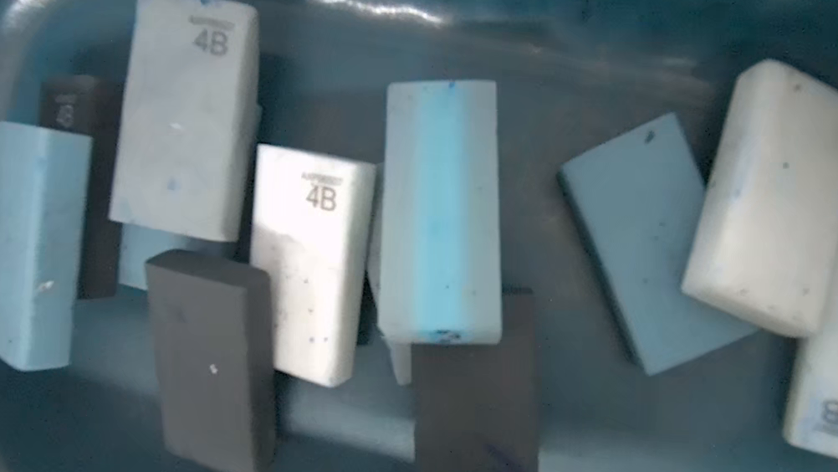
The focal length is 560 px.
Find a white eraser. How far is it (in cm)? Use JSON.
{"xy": [784, 170], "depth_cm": 10.7}
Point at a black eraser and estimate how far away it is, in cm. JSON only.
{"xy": [204, 292], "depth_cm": 11.2}
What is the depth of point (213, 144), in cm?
11.3
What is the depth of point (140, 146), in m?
0.115
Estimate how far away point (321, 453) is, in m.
0.135
